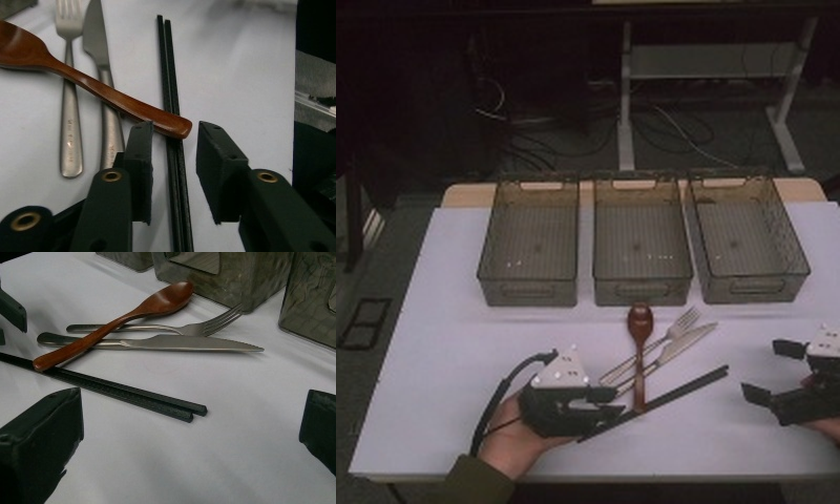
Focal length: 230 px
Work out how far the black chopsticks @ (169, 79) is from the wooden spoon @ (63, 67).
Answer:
Around 8.2 cm
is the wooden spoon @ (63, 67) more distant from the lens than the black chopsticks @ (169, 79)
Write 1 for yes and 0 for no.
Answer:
0
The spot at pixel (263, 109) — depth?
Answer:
Around 19.4 cm
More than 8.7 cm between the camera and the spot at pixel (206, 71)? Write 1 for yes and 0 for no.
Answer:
1
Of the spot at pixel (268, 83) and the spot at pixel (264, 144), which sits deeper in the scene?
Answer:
The spot at pixel (268, 83)
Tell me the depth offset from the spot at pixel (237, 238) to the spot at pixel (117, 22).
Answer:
Around 10.0 cm
